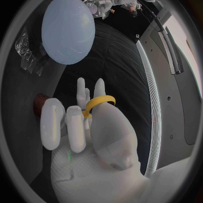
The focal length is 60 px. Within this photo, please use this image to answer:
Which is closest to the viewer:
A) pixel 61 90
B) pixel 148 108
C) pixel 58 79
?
pixel 58 79

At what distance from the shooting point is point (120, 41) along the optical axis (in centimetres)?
136.5

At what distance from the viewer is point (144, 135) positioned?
34.09 inches

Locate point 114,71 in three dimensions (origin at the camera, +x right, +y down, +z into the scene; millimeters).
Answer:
(259, -423, 925)

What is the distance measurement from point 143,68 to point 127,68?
0.907 m

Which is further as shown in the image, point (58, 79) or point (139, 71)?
point (139, 71)

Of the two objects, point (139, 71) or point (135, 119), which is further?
point (139, 71)

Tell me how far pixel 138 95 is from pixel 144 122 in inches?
18.52

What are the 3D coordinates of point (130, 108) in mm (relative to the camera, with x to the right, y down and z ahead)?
(522, 95, 879)

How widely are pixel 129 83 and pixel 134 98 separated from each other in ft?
0.822

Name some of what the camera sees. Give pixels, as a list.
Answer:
- yellow handle ring (98, 100)

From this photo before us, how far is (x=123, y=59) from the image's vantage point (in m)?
1.118

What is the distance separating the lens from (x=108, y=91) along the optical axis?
79.9 cm

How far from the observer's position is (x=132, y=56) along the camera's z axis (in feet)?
4.527

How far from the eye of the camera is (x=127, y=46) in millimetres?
1458

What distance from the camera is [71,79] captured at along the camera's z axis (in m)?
0.653

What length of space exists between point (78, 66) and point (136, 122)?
3.867ft

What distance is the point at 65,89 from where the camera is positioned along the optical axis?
1.991 ft
